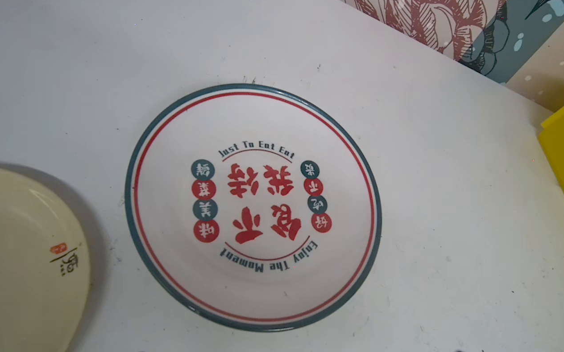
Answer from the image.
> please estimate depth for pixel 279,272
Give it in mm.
Around 226 mm.
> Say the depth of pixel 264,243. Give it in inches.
About 9.2 in from the camera.
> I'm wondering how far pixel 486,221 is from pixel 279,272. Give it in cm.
About 24.3 cm apart.
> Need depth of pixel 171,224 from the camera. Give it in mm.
It's roughly 219 mm from the lens.
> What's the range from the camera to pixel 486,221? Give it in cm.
Somewhere near 31.4 cm.
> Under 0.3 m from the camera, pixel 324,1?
no
